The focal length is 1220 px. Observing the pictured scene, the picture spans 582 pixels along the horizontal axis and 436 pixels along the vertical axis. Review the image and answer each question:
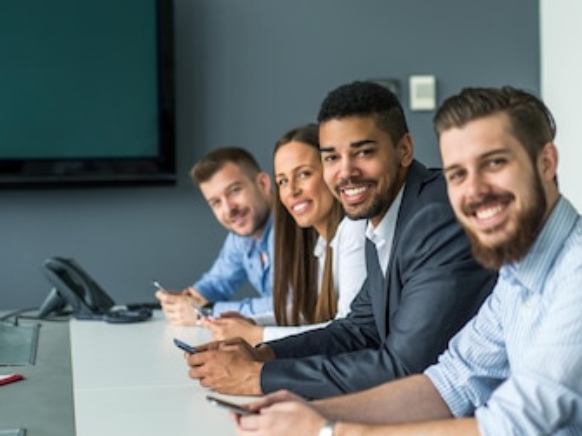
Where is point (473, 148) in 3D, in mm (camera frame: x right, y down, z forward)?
(311, -118, 2063)

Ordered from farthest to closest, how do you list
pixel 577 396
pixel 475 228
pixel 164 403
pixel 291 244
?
pixel 291 244, pixel 164 403, pixel 475 228, pixel 577 396

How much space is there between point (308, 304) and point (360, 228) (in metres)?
0.41

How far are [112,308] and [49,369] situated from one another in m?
1.10

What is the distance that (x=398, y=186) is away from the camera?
3026 mm

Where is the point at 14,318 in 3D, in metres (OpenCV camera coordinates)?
(-0.88, 0.32, 3.97)

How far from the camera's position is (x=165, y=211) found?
17.8ft

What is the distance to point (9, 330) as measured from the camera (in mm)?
3678

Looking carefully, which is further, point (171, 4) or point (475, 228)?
point (171, 4)

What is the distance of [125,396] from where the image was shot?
102 inches

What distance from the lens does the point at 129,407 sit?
8.11 feet

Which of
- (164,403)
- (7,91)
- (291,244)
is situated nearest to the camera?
(164,403)

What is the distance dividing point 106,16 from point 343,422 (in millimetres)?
3473

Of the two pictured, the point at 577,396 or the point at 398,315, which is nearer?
the point at 577,396

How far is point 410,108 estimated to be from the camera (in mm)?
5501

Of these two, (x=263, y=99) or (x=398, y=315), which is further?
(x=263, y=99)

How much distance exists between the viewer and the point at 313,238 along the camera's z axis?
12.6 ft

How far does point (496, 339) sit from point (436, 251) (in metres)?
0.46

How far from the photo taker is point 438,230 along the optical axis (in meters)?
2.63

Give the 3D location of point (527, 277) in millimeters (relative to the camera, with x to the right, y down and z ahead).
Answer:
(392, 98, 2009)

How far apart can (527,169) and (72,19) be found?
343 cm

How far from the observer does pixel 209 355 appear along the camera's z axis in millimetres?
2675

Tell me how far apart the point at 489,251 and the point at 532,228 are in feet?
0.28
